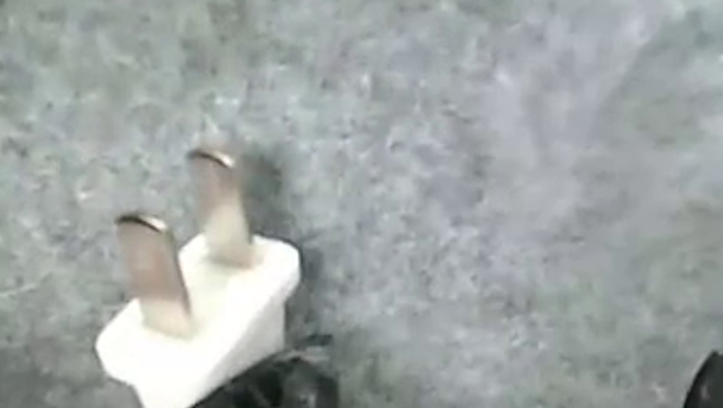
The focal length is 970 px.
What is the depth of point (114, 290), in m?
0.123
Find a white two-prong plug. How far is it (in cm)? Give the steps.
Pixel: (202, 321)
Edges: (98, 345), (257, 236)
Size in pixels = √((257 − 98)² + (345 − 236)²) = 193 px
Real size ≈ 2.2 cm
Depth = focal length × real size ÷ size in pixels = 970 × 2.2 ÷ 193 = 11.1 cm
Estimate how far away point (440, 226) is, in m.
0.121
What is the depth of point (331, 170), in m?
0.118
